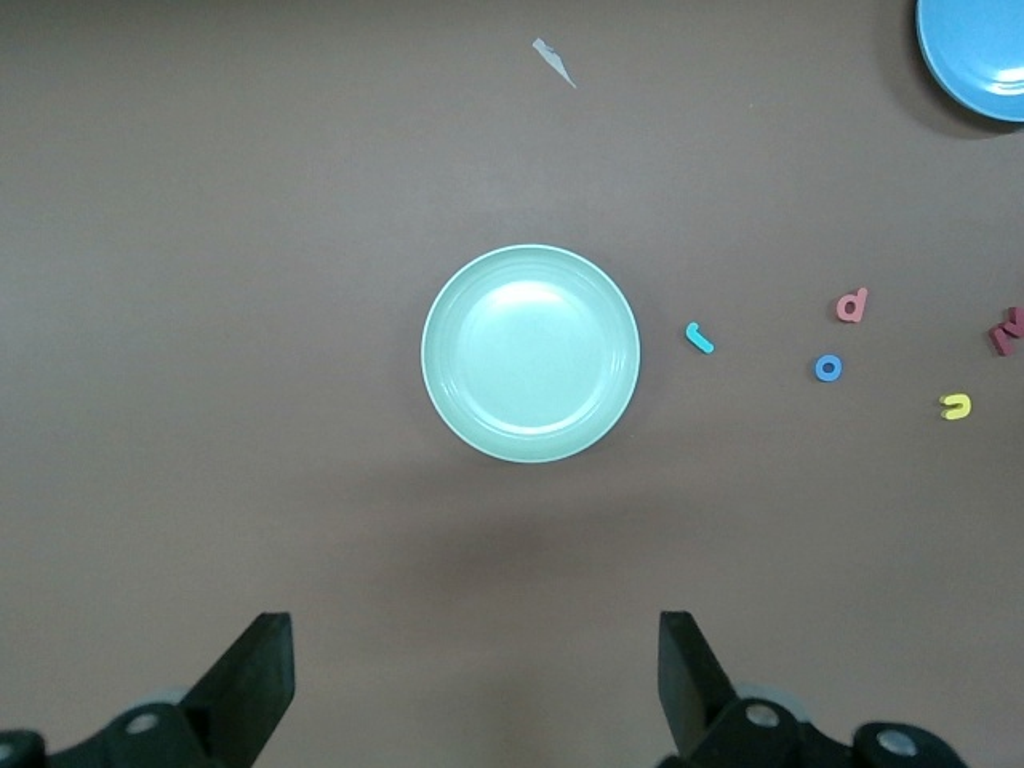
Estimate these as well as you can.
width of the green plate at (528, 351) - 19.8 cm
